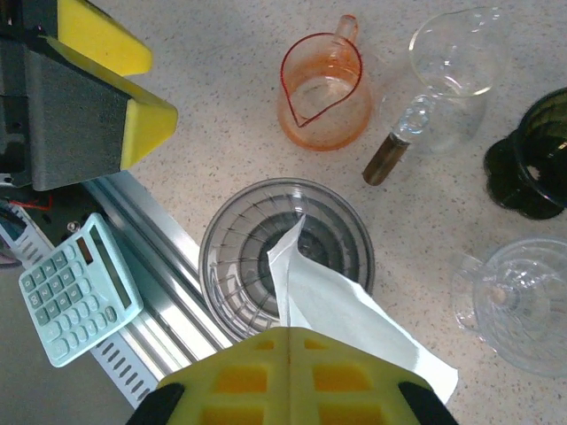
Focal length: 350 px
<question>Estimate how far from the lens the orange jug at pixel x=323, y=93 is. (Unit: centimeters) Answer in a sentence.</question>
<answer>The picture puts the orange jug at pixel x=323, y=93 at a depth of 40.0 centimeters.</answer>
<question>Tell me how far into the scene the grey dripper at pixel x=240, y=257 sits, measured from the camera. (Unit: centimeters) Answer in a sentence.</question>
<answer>Measured from the camera, the grey dripper at pixel x=240, y=257 is 22.6 centimeters away.</answer>
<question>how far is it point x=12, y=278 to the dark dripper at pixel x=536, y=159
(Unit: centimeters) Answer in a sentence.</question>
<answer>Going straight from point x=12, y=278 to the dark dripper at pixel x=536, y=159 covers 60.8 centimeters.</answer>
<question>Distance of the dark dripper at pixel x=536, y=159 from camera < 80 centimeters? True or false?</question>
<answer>true</answer>
